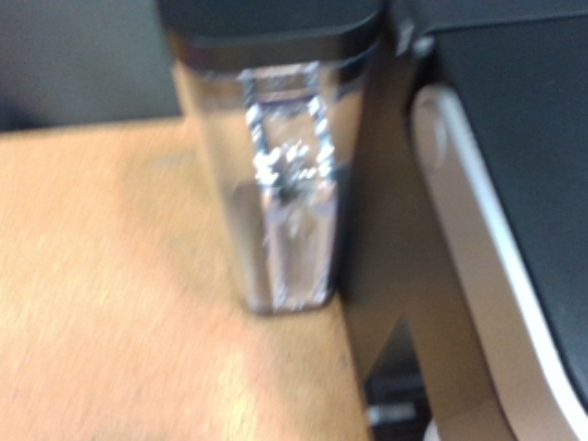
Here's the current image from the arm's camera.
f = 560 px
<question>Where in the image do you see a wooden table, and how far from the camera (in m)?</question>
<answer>x=111, y=294, 0.456 m</answer>
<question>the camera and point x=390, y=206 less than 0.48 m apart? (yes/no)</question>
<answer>yes</answer>
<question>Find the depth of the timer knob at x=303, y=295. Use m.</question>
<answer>No timer knob in view, so I can't say.</answer>
